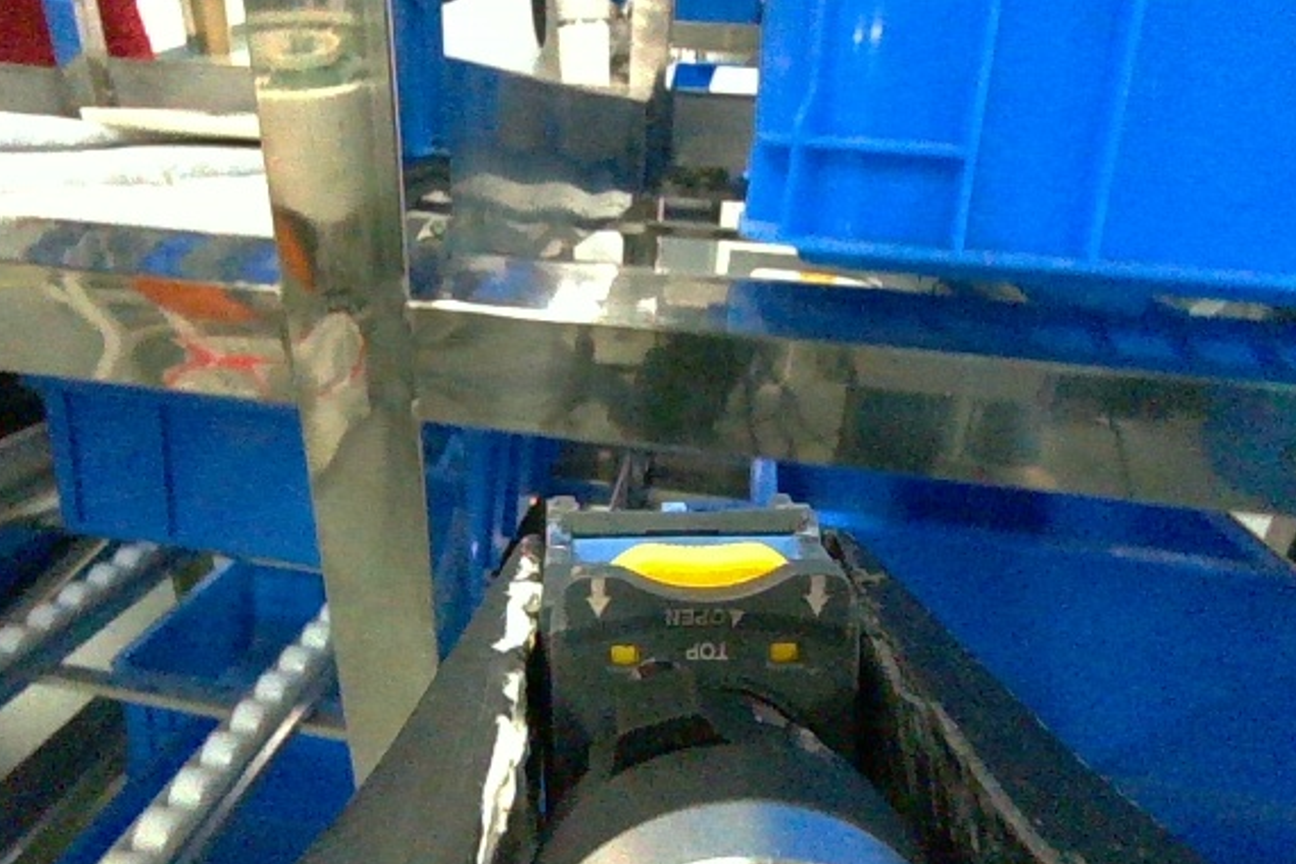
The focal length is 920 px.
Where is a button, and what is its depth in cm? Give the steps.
Position in the image: (669, 565)
Edges: (621, 567), (785, 563)
Size in pixels = √((785 − 621)² + (567 − 563)²) = 164 px
True size ≈ 1.5 cm
Depth = focal length × true size / size in pixels = 920 × 1.5 / 164 = 8.4 cm
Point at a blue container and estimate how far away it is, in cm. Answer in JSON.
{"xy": [1040, 60], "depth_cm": 19.3}
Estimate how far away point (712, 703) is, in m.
0.077
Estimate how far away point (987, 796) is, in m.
0.063
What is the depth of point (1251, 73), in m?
0.188
